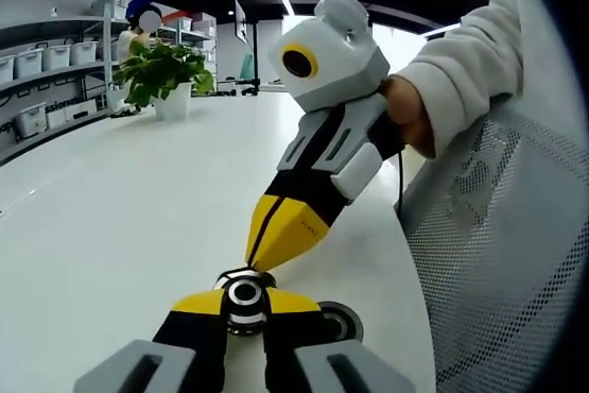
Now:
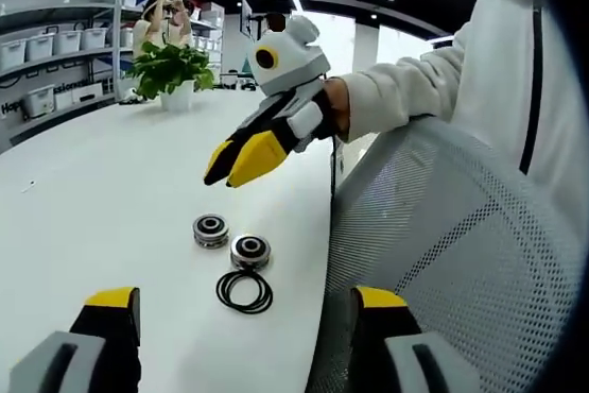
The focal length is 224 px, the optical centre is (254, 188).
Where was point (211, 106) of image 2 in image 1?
[212, 112]
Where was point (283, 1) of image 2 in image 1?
[274, 6]
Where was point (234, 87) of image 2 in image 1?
[234, 93]
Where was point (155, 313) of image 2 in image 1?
out of view
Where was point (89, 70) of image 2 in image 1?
[82, 87]
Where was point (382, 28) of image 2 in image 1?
[375, 26]
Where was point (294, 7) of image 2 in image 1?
[286, 12]
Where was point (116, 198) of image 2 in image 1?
[90, 235]
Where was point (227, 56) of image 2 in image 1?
[223, 66]
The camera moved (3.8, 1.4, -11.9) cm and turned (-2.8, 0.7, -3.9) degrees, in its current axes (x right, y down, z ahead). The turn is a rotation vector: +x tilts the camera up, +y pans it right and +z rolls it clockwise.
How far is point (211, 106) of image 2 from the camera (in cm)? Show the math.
In image 1: (212, 112)
Lens distortion: small
With the camera's turn undone = (212, 112) rotated by (2.8, -0.7, 3.9) degrees = (214, 97)
Disparity in y = 97 − 106 = -9 px, too small to triangulate
Depth ≈ 90.7 cm
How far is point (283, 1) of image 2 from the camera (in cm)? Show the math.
In image 1: (274, 6)
Lens distortion: too large to triangulate
Depth ≈ 396.7 cm
